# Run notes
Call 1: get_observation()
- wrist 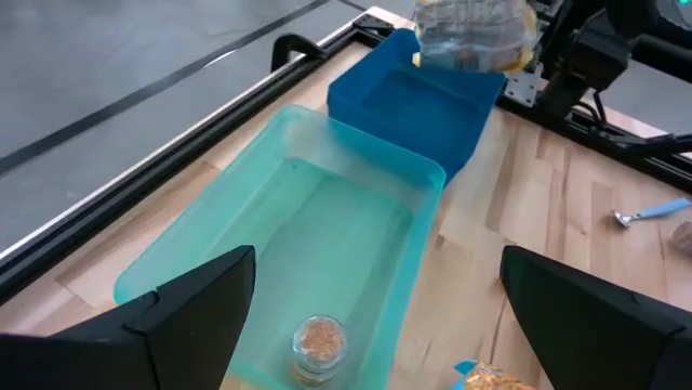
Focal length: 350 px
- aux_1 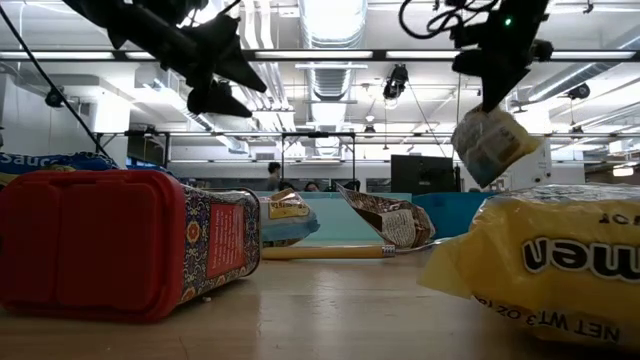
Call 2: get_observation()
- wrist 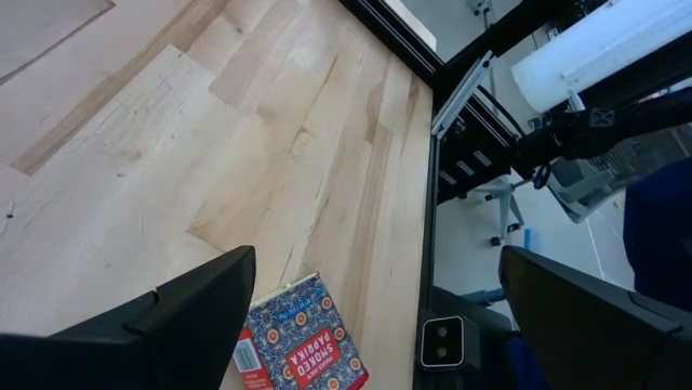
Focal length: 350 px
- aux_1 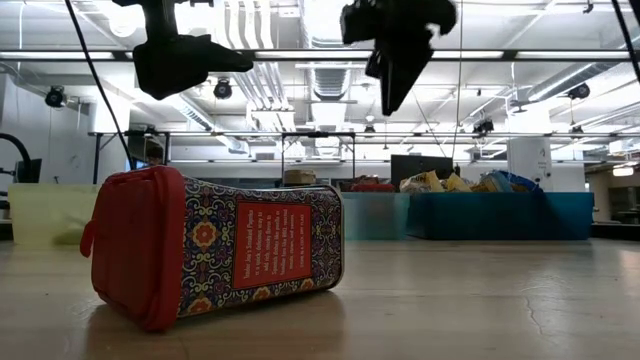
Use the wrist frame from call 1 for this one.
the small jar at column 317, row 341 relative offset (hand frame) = left by 0.03 m / down by 0.11 m / forward by 0.09 m
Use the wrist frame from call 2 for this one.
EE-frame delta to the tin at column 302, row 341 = left by 0.04 m / down by 0.10 m / forward by 0.08 m
